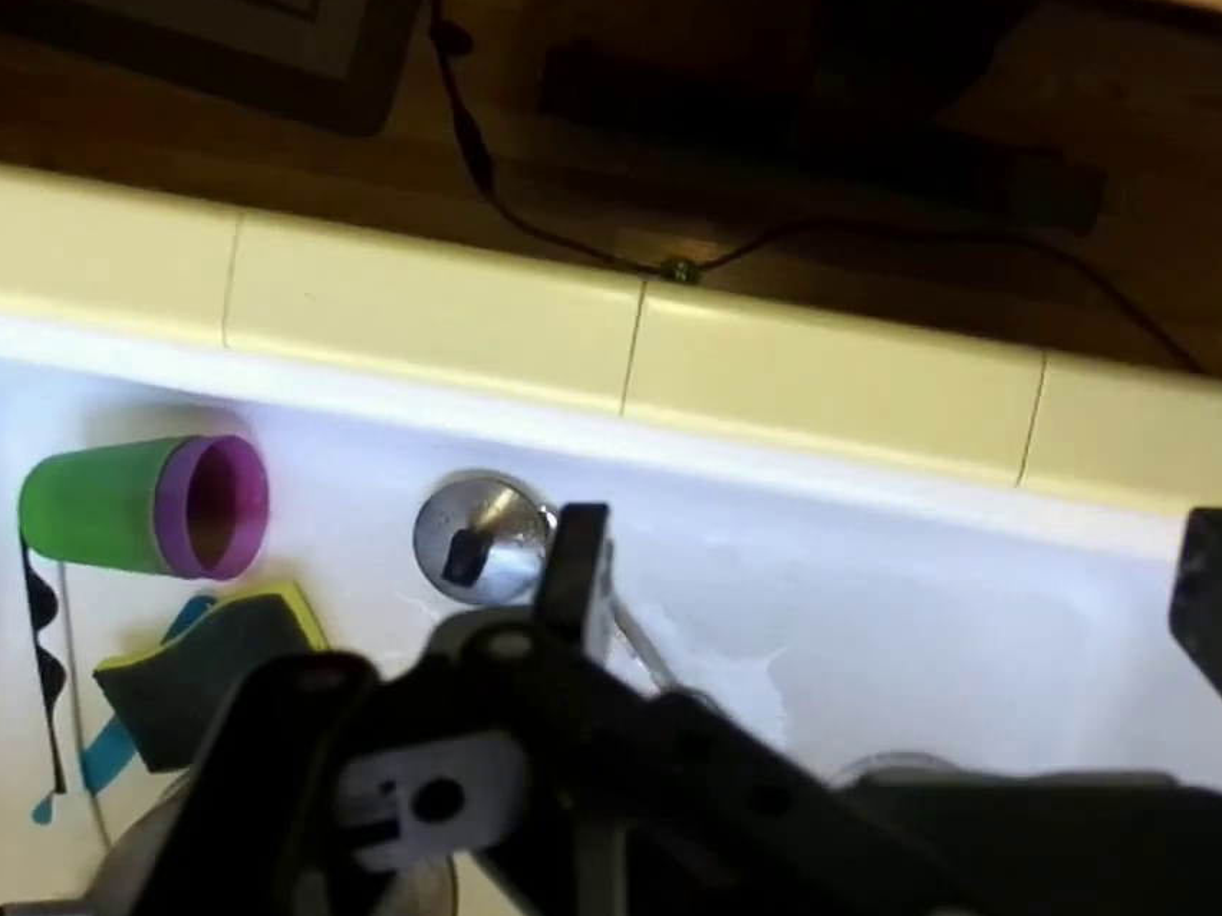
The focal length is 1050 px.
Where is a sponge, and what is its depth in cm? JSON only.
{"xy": [196, 674], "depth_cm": 60.4}
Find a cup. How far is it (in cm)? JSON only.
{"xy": [102, 507], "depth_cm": 56.2}
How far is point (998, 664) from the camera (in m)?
0.60
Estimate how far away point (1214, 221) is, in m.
1.35
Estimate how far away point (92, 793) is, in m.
0.64
